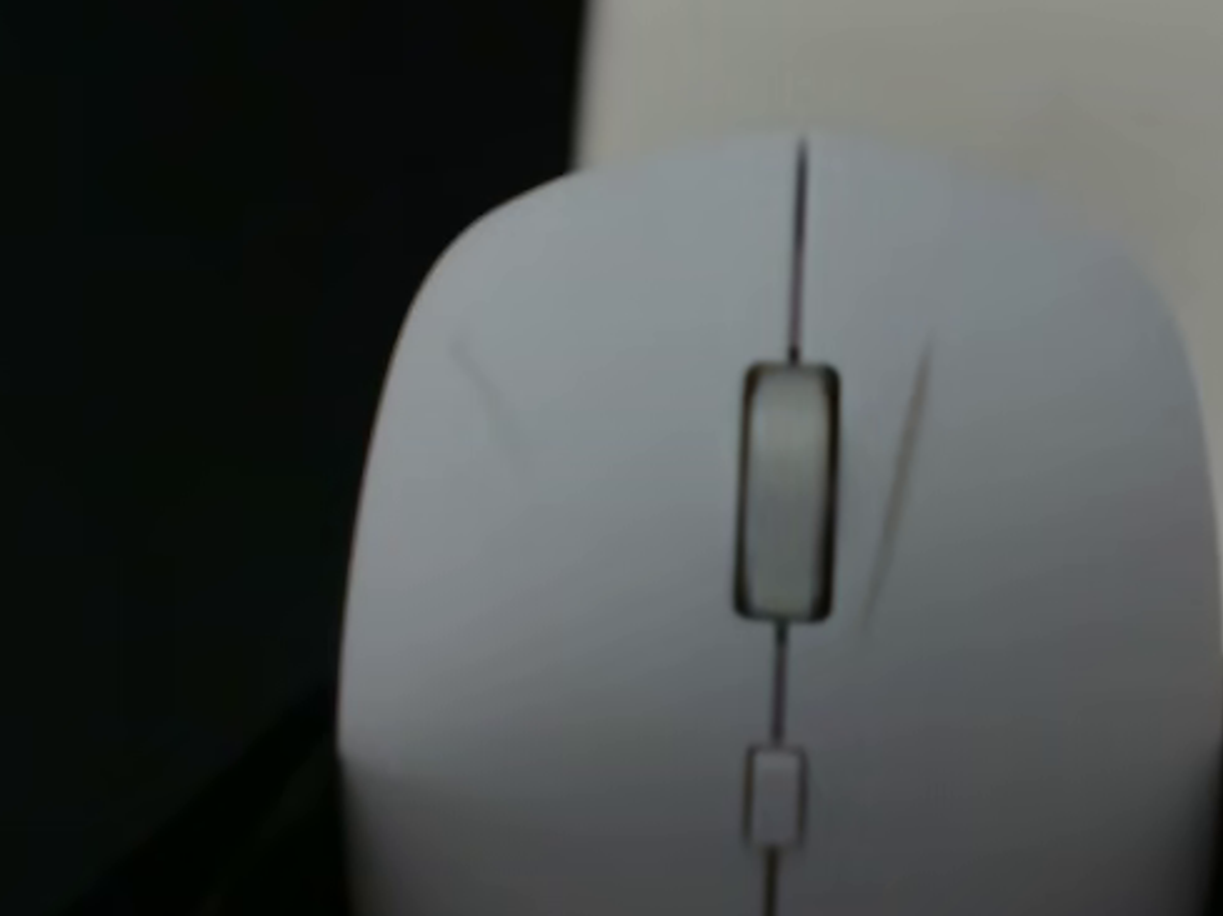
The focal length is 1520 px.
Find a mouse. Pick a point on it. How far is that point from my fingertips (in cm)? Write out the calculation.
Where the fingertips would meet: at (760, 737), depth ≈ 12.0 cm
Mouse: at (786, 619), depth ≈ 10.0 cm
Ahead = object depth - fingertip depth = 10.0 - 12.0 = -2.0 cm
Right of the fingertips ≈ 0.1 cm
Down from the fingertips ≈ -1.3 cm
Distance = √(ahead² + right² + down²) = √((-2.0)² + 0.1² + (-1.3)²) = 2.4 cm
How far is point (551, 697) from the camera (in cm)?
10.0
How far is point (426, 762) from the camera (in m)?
0.101
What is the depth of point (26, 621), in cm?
20.9
